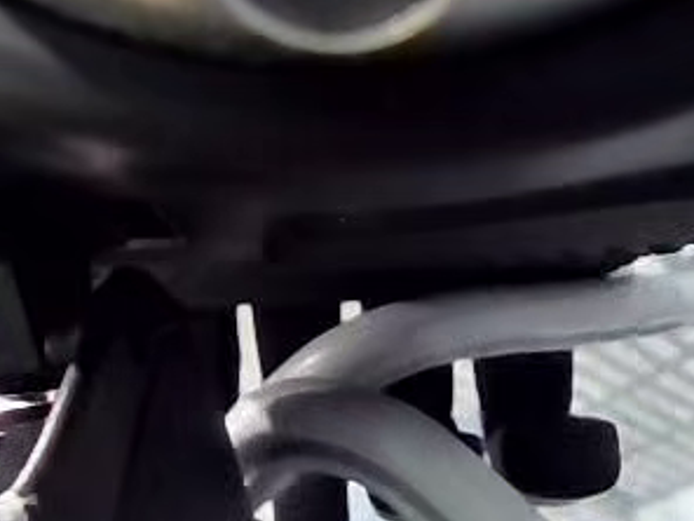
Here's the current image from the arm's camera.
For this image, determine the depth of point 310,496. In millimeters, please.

Its depth is about 109 millimeters.

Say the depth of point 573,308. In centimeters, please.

10.3 centimeters, roughly.

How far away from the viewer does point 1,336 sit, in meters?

Somewhere near 0.054 meters.

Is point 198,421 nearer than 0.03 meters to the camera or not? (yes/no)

no

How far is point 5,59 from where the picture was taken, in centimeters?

Depth: 4.8 centimeters.

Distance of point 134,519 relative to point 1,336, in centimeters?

I'd say 1.8 centimeters.

